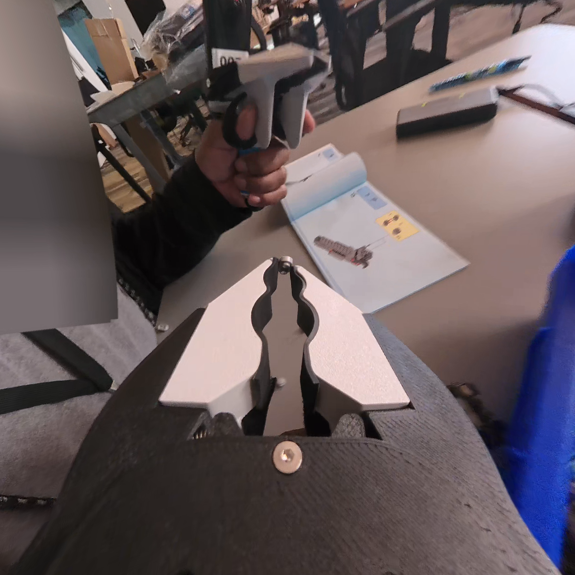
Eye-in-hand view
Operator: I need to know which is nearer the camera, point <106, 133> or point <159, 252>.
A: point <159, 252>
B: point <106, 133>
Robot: A
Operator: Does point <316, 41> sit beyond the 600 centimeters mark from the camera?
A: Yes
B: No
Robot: B
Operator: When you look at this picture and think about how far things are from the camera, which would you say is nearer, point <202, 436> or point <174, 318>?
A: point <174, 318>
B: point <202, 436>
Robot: B
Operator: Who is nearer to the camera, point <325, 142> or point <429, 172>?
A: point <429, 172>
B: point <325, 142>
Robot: A
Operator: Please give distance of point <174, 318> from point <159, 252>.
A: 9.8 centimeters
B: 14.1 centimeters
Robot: A
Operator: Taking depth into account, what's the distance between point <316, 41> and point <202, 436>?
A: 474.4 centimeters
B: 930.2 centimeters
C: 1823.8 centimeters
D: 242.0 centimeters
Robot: A
